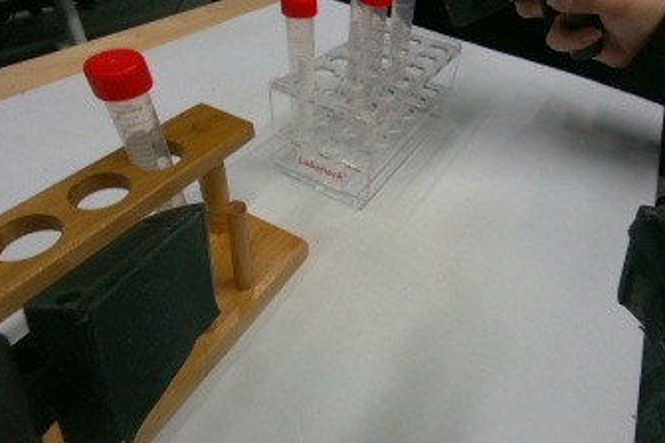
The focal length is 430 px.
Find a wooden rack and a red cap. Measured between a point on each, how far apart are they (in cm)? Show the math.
Wooden rack: at (216, 135), depth ≈ 20.8 cm
Red cap: at (117, 74), depth ≈ 15.1 cm
Gap across the image ≈ 1.9 cm
Depth gap = 20.8 - 15.1 = 5.7 cm
Straight-line distance = √(gap across the image² + depth gap²) = √(1.9² + 5.7²) = 6.0 cm
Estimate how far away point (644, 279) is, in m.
0.083
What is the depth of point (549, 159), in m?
0.377
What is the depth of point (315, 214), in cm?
29.8
